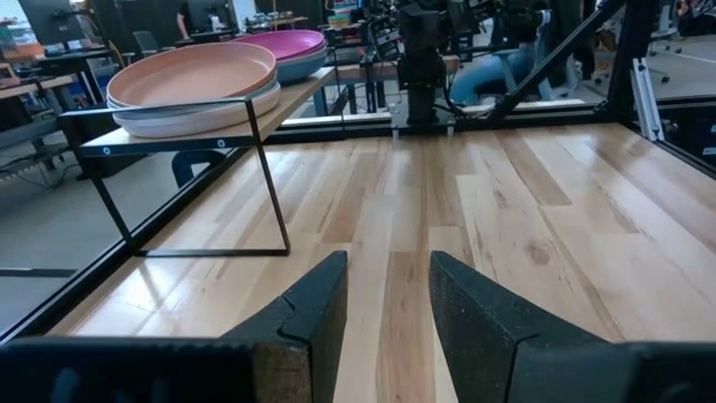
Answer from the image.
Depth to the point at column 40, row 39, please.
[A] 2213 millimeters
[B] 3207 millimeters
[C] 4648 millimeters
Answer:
B
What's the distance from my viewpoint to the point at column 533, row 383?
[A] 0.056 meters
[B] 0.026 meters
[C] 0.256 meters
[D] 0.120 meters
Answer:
A
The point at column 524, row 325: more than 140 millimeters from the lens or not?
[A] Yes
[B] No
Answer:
B
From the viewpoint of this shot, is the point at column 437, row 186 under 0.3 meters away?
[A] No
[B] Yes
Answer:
A
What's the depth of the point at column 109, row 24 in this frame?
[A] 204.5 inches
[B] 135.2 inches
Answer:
B
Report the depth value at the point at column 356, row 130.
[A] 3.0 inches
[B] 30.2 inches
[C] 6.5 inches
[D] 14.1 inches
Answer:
B
